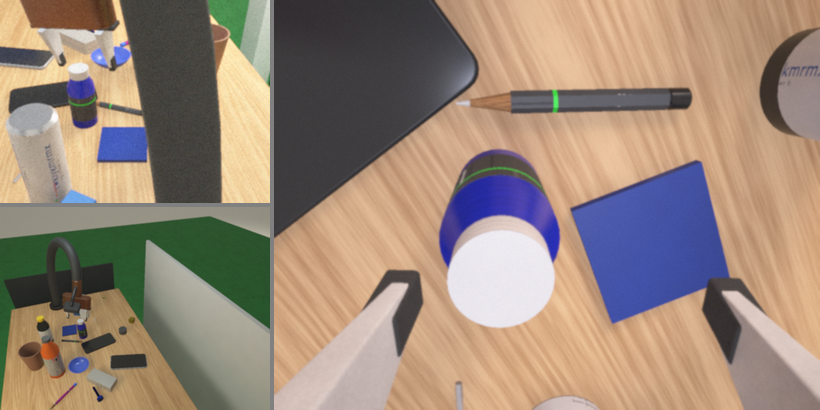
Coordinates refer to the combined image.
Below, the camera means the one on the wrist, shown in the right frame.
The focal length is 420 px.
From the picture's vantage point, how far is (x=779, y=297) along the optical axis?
0.831 ft

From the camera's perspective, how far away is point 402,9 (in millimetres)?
179

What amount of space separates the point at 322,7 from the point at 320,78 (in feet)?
0.094

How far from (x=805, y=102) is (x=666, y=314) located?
0.133 metres

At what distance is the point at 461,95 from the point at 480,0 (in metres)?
0.043

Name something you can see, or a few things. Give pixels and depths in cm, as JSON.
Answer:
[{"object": "bottle", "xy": [499, 240], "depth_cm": 11.4}, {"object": "tile", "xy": [651, 241], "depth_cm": 22.6}, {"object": "pencil", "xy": [585, 100], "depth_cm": 19.7}, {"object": "phone", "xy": [355, 89], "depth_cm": 18.6}]

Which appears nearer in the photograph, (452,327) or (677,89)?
(677,89)

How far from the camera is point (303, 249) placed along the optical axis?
0.693ft

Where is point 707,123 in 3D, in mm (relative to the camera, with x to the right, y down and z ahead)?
(83, -42, 218)

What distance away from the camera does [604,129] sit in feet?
0.695

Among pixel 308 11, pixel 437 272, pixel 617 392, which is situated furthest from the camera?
pixel 617 392

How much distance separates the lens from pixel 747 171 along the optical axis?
8.96 inches

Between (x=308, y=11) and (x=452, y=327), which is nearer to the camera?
(x=308, y=11)

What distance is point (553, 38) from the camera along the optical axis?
0.646 ft

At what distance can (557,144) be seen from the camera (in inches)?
8.32

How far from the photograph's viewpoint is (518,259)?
117 millimetres

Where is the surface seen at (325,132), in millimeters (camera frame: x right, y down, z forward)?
(-100, -33, 189)

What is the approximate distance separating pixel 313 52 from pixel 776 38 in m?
0.217
